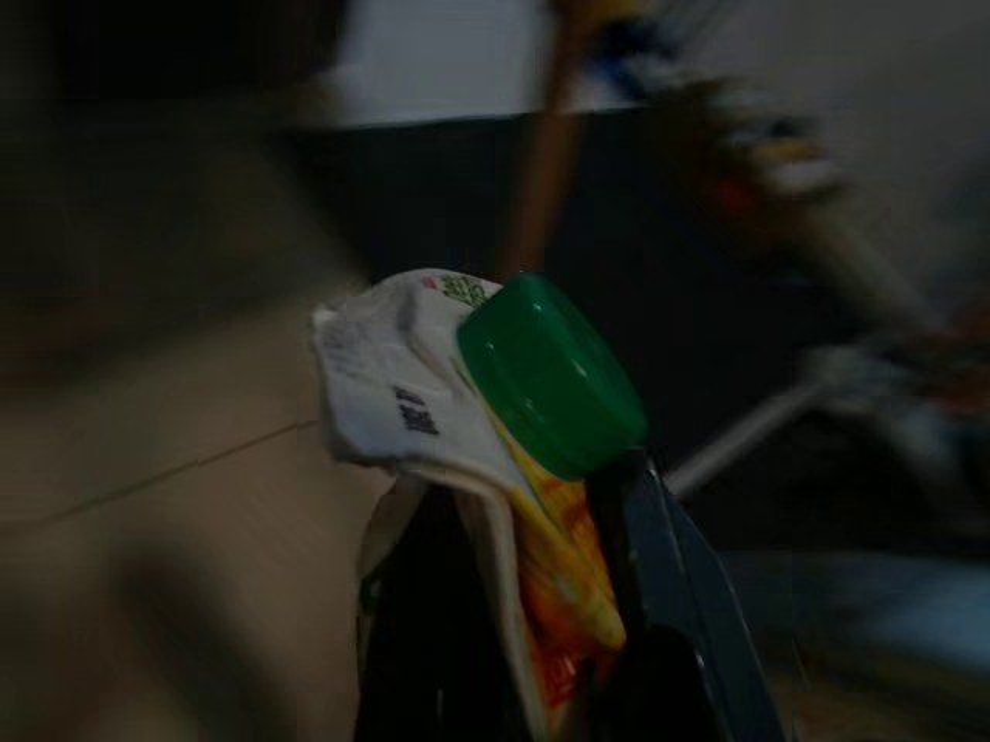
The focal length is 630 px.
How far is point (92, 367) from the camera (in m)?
0.84
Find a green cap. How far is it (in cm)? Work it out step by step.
Position in the image: (548, 371)
Edges: (492, 301), (611, 460)
Span in pixels = √((611 - 492)² + (460 - 301)²) = 199 px
Physical span ≈ 2.4 cm
Depth = focal length × physical span / span in pixels = 630 × 2.4 / 199 = 7.6 cm
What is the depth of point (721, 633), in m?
0.06
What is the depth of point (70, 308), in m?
0.86
